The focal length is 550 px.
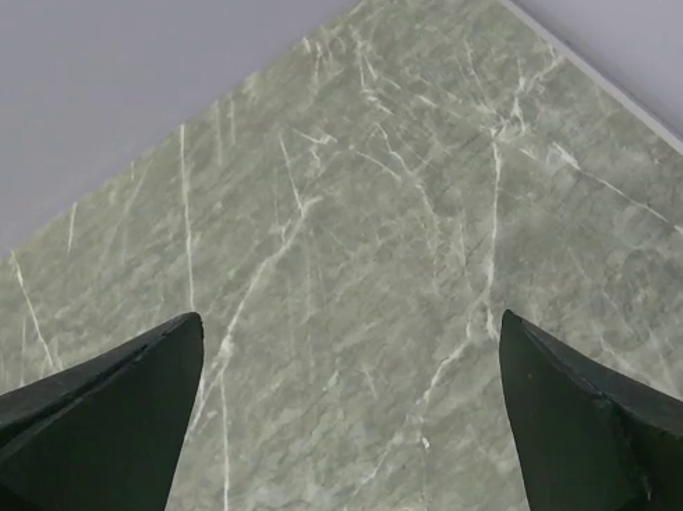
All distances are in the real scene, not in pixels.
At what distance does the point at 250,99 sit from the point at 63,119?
183 millimetres

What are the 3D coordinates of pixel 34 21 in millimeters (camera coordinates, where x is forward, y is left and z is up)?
(479, 263, 200)

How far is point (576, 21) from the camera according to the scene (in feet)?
1.49

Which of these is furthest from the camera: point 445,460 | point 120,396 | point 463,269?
point 463,269

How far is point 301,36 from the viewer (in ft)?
1.93

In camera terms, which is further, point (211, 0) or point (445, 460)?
point (211, 0)

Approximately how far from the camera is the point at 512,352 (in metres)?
0.14

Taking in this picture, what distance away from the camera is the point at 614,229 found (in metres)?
0.37

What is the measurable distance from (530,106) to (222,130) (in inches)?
12.17

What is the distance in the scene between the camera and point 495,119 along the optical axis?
0.45 metres

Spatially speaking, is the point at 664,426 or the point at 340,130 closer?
the point at 664,426

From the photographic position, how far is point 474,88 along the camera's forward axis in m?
0.47

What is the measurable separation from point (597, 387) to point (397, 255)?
341mm

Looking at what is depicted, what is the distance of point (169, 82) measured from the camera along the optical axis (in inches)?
22.36

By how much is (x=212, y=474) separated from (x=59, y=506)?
0.36m

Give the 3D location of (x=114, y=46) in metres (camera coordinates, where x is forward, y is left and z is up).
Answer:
(0.521, 0.211, 0.195)

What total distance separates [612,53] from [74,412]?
1.526 feet

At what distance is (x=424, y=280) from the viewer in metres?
0.41

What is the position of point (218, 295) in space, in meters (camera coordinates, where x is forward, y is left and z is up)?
(0.486, 0.108, -0.036)

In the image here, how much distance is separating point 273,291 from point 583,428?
387 mm

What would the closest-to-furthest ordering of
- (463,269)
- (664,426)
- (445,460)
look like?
1. (664,426)
2. (445,460)
3. (463,269)

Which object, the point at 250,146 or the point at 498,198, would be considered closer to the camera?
the point at 498,198

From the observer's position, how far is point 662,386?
1.051 ft
